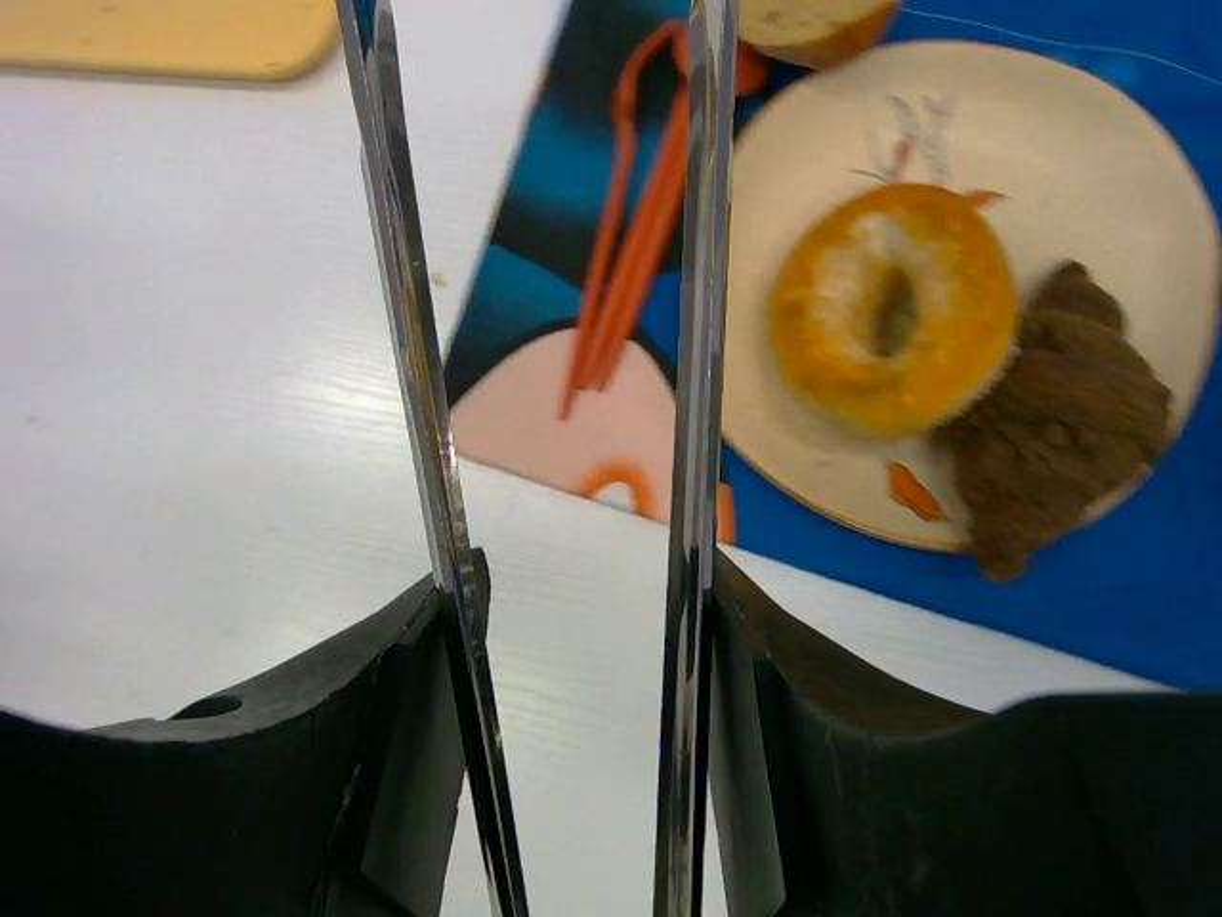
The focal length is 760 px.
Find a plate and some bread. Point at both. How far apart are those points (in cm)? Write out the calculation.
Plate: pixel (1075, 176), depth ≈ 29.5 cm
Bread: pixel (808, 33), depth ≈ 27.7 cm
Offset in the image plane ≈ 12.0 cm
Depth offset = 29.5 − 27.7 = 1.8 cm
Distance = √(offset in the image plane² + depth offset²) = √(12.0² + 1.8²) = 12.1 cm
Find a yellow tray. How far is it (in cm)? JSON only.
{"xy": [205, 39], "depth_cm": 36.0}
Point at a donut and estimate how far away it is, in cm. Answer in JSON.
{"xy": [892, 304], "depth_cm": 26.2}
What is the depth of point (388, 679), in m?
0.087
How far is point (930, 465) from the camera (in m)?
0.294
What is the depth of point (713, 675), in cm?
11.7
